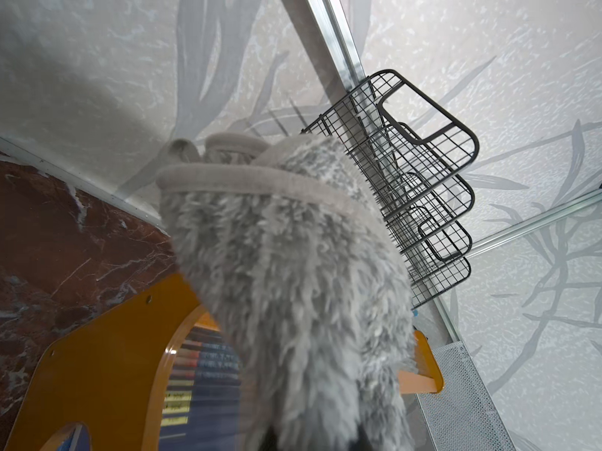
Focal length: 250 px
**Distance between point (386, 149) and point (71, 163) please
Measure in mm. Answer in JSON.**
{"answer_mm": 460}

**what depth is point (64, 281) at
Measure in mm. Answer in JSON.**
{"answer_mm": 306}

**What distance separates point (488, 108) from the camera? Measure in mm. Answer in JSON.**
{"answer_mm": 429}

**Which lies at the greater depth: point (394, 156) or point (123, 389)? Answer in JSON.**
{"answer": "point (394, 156)"}

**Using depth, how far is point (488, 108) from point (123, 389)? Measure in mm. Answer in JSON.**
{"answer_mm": 598}

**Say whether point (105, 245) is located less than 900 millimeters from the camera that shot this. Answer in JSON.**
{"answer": true}

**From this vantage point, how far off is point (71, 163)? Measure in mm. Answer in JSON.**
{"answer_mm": 371}

